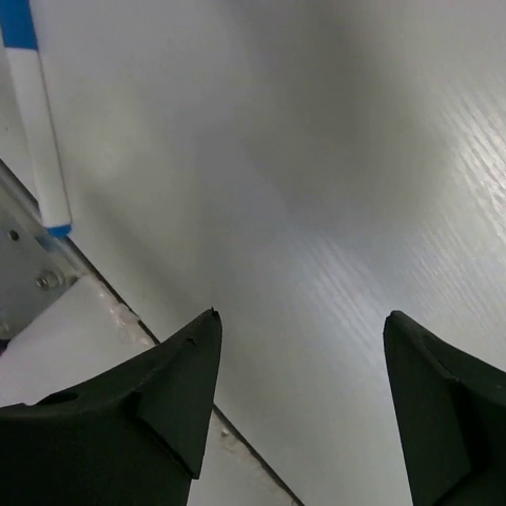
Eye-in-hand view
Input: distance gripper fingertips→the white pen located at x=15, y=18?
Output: About 19.0cm.
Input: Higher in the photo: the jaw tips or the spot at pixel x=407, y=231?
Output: The spot at pixel x=407, y=231.
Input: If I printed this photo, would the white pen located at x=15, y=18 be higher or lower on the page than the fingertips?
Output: Higher.
